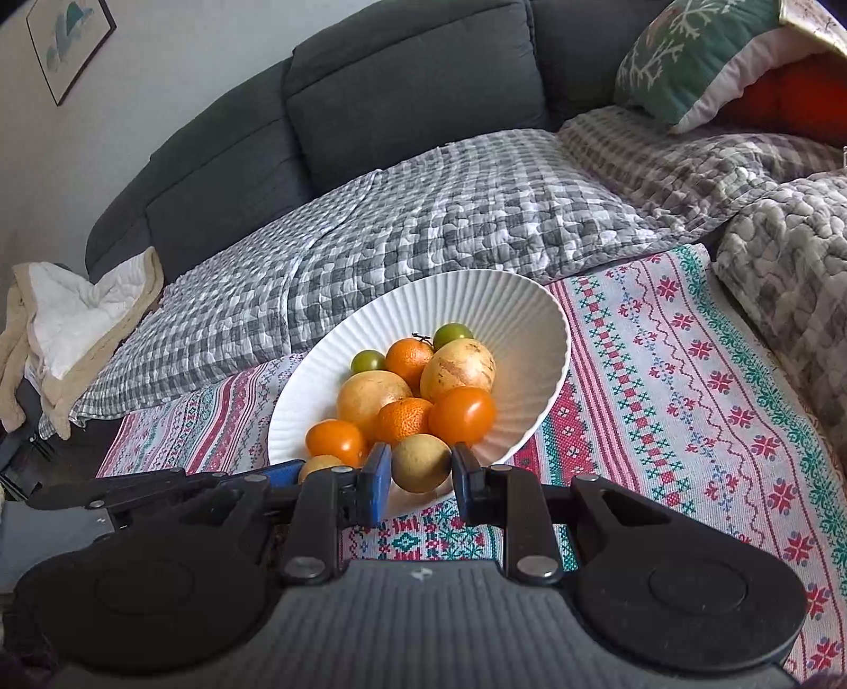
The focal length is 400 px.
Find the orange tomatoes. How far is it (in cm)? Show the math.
Location: (462, 415)
Endpoints: (437, 399), (489, 430)
Span in pixels = sqrt((489 - 437)^2 + (430 - 399)^2) = 61 px
Actual span: about 3.2 cm
Depth = focal length * actual span / span in pixels = 400 * 3.2 / 61 = 21.0 cm
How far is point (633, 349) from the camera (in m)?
0.226
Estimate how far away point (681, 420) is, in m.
0.178
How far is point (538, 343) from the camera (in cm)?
22.9
